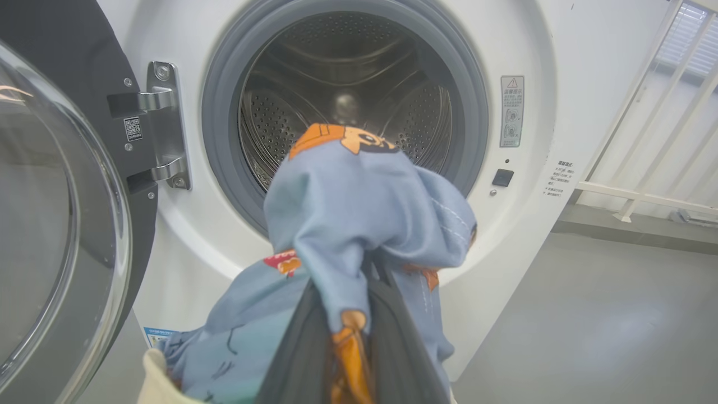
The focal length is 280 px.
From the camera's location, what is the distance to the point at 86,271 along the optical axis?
0.187 meters

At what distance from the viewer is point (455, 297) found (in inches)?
16.93

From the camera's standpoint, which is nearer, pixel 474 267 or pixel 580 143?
pixel 580 143

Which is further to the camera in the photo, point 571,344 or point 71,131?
point 571,344

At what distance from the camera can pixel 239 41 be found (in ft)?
0.881

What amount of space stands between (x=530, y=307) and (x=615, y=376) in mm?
238

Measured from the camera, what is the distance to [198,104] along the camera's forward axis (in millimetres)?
293

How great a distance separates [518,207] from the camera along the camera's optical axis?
14.38 inches

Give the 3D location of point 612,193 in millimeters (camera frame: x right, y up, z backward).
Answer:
(1264, 3, -1315)

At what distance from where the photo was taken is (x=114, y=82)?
217 mm

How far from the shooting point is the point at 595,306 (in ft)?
2.826

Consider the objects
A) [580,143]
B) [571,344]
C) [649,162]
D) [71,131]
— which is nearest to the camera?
[71,131]

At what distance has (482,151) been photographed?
1.107 ft

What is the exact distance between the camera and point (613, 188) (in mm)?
1291

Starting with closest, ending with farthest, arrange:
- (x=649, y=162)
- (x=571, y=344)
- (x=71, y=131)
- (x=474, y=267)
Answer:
(x=71, y=131)
(x=474, y=267)
(x=571, y=344)
(x=649, y=162)

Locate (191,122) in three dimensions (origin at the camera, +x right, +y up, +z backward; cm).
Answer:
(-18.2, 7.9, -30.1)

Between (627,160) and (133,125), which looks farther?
(627,160)

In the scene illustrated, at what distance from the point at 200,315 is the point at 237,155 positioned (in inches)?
10.12

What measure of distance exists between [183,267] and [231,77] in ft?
0.845

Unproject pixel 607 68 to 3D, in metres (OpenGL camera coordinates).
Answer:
(0.268, 0.134, -0.281)

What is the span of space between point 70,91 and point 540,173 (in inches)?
18.07

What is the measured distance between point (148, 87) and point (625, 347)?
1.195 metres

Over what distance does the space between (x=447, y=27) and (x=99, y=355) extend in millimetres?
389
